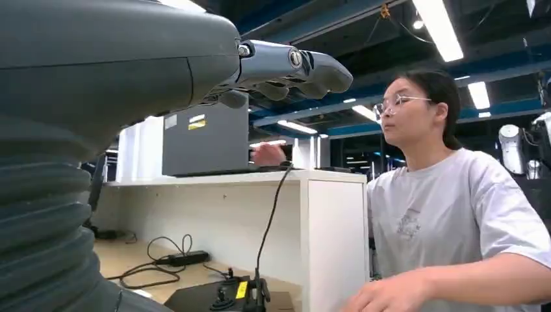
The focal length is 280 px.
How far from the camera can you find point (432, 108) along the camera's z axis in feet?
1.983

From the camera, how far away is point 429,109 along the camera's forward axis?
23.78 inches
